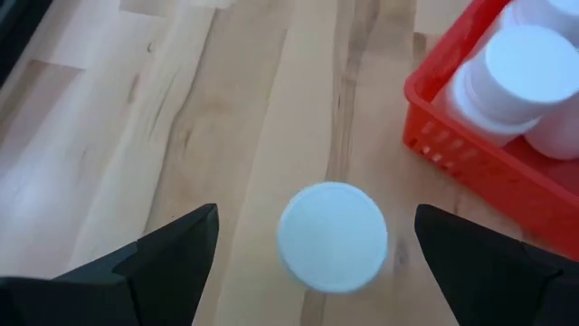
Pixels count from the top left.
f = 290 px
Q1. If the goal is to get the white bottle @ (516, 82) farther from the photo's vertical midline, should I tap its right or left side?
A1. left

Q2. If something struck the white bottle @ (516, 82) on its right as seen in the photo, would the white bottle @ (516, 82) move toward the middle or the edge of the frame?
A2. the middle

Q3. Which direction of camera yaw, left or right, would take the red basket @ (526, 182) farther from the middle of the image?
A3. left

